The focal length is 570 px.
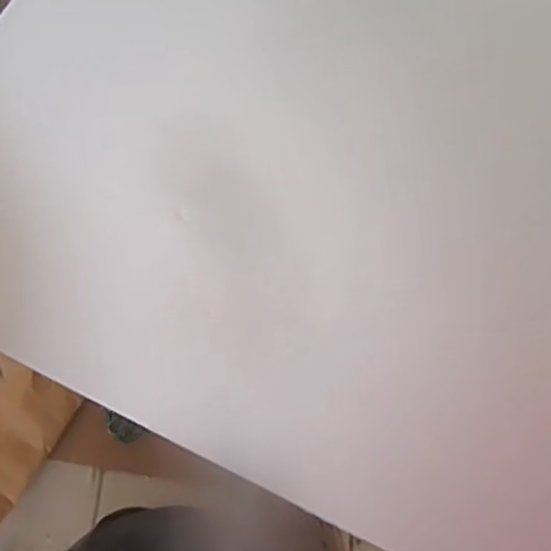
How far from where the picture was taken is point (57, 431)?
0.66 metres

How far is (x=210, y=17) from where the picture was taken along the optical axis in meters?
0.45

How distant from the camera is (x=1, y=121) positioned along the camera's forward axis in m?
0.37

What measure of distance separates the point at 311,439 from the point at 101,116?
262mm

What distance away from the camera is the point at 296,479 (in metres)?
0.34

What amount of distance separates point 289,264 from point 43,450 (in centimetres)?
43.5

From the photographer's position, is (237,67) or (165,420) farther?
(237,67)

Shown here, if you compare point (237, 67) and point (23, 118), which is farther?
point (237, 67)

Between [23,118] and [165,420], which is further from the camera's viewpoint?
[23,118]

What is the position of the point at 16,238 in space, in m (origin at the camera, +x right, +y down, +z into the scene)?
(-0.167, -0.024, 0.347)

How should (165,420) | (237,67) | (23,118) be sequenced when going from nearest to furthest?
(165,420) → (23,118) → (237,67)

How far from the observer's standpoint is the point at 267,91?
434 millimetres

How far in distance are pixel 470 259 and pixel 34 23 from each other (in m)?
0.37

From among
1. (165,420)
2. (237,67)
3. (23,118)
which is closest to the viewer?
(165,420)

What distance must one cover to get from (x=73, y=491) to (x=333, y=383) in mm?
449

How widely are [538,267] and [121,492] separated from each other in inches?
20.51

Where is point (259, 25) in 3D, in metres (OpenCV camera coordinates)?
(-0.015, -0.205, 0.455)

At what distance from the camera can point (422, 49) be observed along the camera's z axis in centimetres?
45.2

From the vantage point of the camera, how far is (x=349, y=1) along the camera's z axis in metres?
0.47

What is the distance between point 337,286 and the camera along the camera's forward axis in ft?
1.30

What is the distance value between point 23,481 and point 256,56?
20.71 inches

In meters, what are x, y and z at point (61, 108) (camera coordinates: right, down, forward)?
(-0.156, -0.122, 0.390)

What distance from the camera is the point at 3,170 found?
0.36 m
